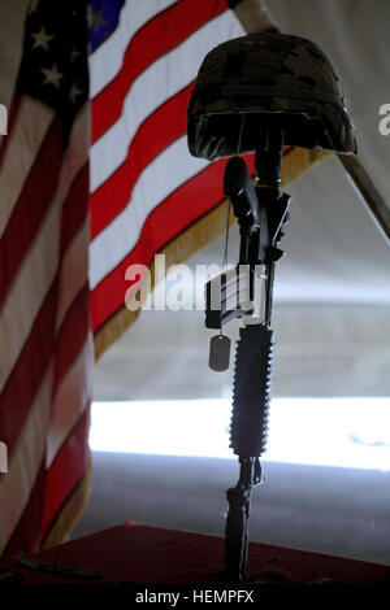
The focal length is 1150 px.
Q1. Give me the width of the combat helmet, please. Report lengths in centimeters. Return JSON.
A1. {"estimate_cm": 25}

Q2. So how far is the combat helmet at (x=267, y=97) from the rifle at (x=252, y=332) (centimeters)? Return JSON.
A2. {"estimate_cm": 38}

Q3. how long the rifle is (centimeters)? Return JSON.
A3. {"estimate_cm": 73}

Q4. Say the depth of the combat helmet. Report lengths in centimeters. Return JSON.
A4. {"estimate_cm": 183}

